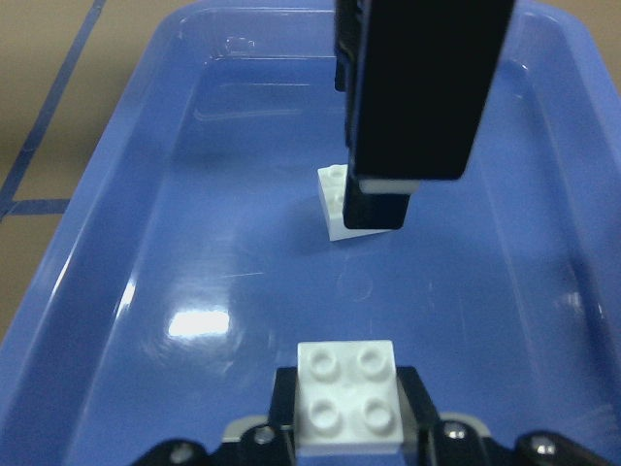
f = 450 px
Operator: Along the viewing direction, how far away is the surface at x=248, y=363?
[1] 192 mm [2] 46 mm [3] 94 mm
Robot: 1
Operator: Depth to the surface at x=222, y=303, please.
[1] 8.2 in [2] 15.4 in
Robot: 1
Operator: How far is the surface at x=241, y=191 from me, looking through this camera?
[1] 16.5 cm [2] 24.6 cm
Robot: 2
